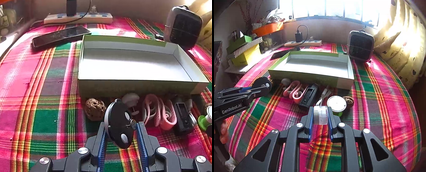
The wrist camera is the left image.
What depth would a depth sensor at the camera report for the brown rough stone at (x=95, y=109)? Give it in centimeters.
15.0 cm
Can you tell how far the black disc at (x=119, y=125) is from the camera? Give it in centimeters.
10.8 cm
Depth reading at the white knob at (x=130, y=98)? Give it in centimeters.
17.2 cm
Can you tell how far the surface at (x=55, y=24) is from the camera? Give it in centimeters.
41.3 cm
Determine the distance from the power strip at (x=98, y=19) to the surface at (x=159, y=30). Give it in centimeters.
25.2 cm
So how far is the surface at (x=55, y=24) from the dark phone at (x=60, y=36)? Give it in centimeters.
14.9 cm
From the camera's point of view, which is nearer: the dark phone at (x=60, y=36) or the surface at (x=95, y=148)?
the surface at (x=95, y=148)
